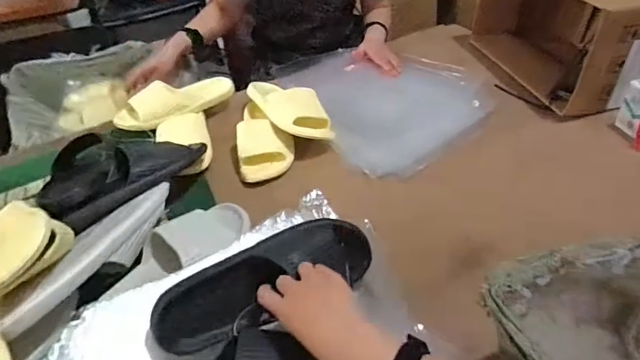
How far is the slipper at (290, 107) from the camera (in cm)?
89.6
